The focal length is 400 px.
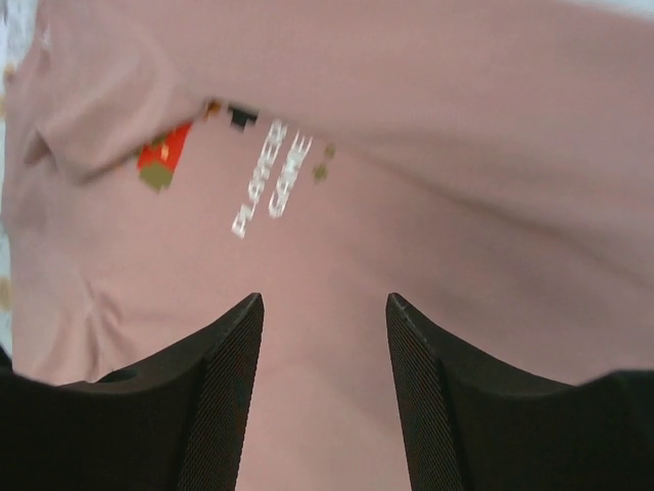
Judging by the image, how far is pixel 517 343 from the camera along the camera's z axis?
0.201 metres

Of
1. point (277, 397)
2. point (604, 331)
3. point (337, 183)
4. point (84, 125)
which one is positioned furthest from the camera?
point (84, 125)

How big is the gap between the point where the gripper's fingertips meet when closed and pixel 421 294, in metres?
0.092

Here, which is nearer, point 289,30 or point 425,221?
point 425,221

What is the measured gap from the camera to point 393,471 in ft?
0.768

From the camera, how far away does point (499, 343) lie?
0.205 metres

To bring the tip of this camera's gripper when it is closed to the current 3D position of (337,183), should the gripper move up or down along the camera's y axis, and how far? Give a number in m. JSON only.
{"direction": "up", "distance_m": 0.060}

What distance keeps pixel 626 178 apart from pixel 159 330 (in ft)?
1.055

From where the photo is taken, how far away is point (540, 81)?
194 mm

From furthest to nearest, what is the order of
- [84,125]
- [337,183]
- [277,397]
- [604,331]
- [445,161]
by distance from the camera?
[84,125] → [277,397] → [337,183] → [445,161] → [604,331]

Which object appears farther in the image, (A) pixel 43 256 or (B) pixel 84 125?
(A) pixel 43 256

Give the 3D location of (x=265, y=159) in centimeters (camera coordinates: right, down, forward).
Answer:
(-4.2, -6.1, 27.0)

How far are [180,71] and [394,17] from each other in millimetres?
170

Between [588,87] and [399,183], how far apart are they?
0.099 meters

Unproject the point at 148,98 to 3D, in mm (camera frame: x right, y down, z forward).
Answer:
(-144, -122, 321)

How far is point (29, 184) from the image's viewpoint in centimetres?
41.1

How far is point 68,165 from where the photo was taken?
0.373 metres

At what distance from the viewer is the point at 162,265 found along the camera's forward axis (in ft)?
1.047

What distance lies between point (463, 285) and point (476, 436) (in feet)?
0.529

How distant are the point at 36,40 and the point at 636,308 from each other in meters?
0.539

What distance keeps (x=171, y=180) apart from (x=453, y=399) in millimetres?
292

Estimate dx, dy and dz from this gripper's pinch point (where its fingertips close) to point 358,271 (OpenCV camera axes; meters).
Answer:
(0.020, -0.006, 0.092)

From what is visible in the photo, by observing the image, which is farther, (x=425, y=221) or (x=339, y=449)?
(x=339, y=449)

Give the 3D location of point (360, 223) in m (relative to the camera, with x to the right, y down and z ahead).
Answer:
(0.020, -0.016, 0.240)

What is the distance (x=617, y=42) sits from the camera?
0.588 ft

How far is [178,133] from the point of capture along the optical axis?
1.010ft

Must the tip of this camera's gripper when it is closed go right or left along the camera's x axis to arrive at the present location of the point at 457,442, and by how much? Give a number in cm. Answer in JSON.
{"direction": "right", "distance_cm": 2.4}
